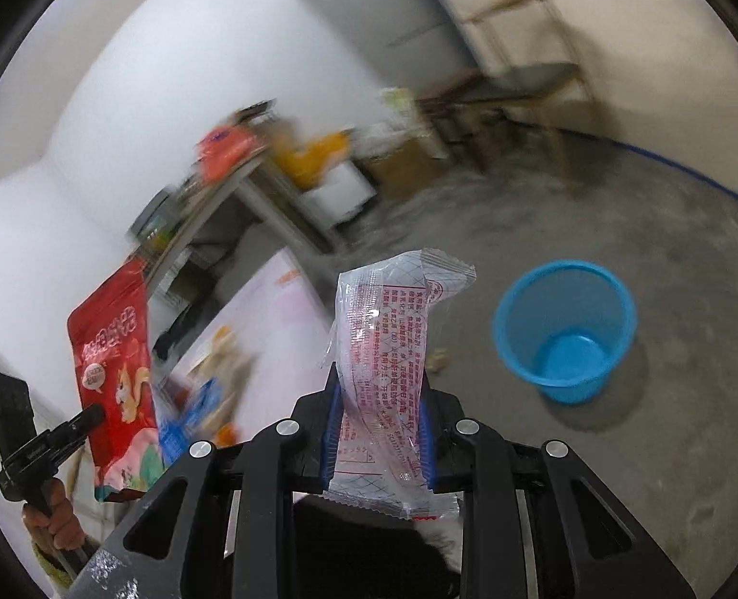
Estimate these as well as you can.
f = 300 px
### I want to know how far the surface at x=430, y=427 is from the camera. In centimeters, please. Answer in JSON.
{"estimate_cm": 9}

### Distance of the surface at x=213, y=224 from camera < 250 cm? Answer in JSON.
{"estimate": true}

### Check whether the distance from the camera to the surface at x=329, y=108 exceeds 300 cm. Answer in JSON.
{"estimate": false}

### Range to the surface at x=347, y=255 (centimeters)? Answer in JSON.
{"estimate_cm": 155}

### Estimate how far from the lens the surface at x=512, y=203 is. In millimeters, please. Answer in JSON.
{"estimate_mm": 1011}

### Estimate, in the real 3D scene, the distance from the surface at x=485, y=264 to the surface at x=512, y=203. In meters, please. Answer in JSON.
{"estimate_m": 0.33}

